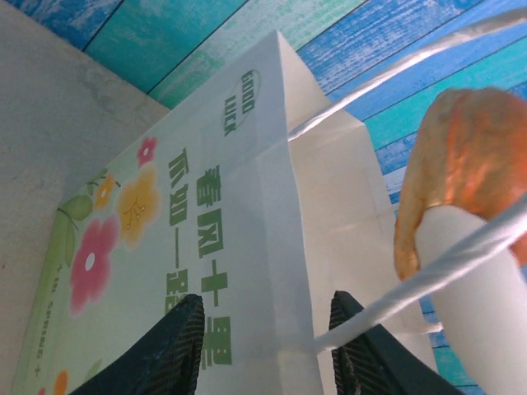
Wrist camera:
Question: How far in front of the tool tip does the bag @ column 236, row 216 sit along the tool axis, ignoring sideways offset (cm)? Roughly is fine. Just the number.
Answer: 5

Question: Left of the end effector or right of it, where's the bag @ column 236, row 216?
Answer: left

